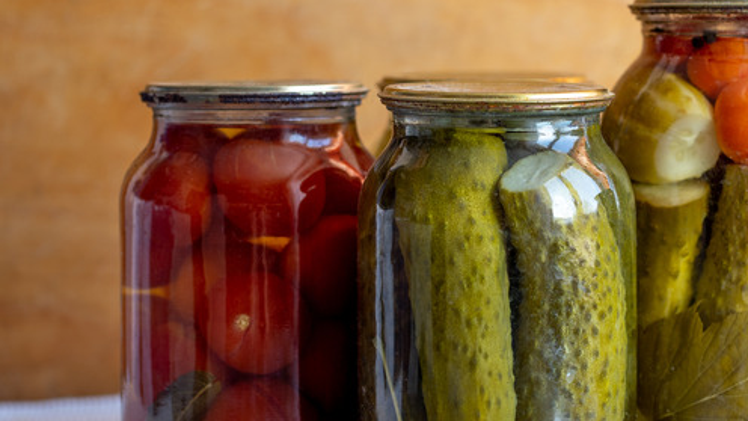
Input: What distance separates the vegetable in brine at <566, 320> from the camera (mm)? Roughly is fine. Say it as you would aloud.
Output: Seven hundred sixty-three millimetres.
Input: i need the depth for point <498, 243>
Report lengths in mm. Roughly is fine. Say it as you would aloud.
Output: Seven hundred fifty-seven millimetres.
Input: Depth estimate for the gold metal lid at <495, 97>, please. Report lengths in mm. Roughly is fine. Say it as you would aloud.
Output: Seven hundred fifty-four millimetres.
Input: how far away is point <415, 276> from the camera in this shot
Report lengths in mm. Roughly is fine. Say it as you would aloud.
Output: Seven hundred sixty-five millimetres.
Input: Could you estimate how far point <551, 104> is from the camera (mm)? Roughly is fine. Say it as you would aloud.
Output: Seven hundred fifty-eight millimetres.
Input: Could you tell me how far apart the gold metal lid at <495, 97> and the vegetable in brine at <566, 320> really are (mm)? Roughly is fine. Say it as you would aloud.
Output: Eighty-eight millimetres.
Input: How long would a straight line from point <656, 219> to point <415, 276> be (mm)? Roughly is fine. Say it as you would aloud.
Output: One hundred ten millimetres.
